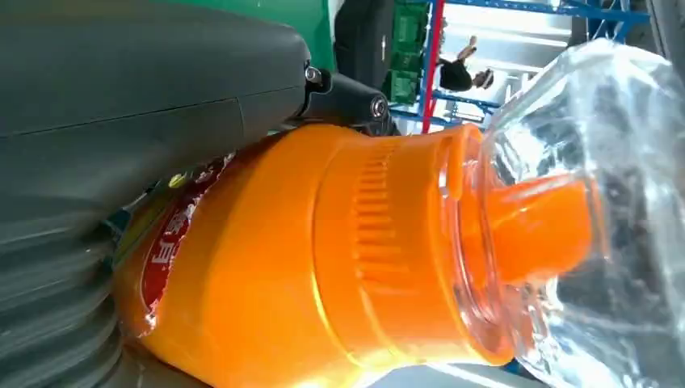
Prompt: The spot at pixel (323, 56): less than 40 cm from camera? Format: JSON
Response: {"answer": false}

